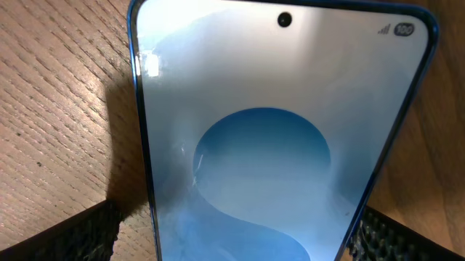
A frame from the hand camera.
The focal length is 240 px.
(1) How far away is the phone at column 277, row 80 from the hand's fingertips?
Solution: I estimate 58 millimetres.
